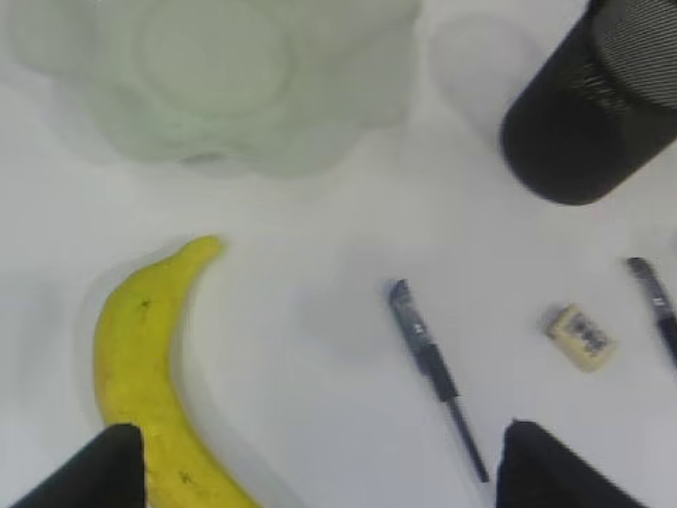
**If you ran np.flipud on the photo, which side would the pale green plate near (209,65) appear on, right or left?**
Left.

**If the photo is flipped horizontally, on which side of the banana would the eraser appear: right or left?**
Left.

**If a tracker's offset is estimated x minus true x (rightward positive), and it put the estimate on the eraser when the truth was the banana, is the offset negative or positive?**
Positive.

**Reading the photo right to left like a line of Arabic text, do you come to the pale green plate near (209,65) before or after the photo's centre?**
After.

